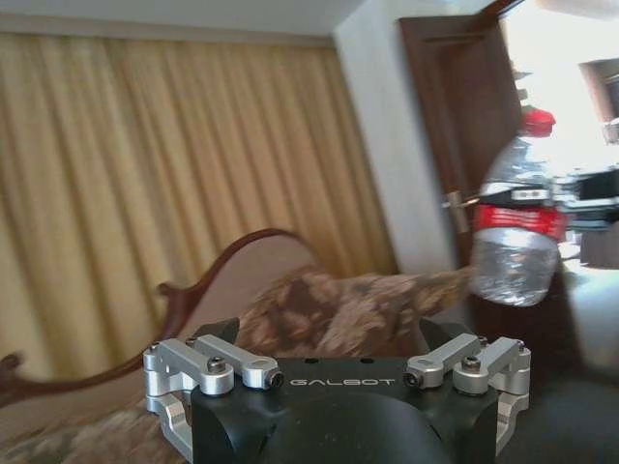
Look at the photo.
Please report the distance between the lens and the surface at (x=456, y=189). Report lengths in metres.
approx. 2.19 meters

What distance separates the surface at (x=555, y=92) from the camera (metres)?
approx. 2.39 meters

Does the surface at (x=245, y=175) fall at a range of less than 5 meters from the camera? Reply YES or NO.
YES

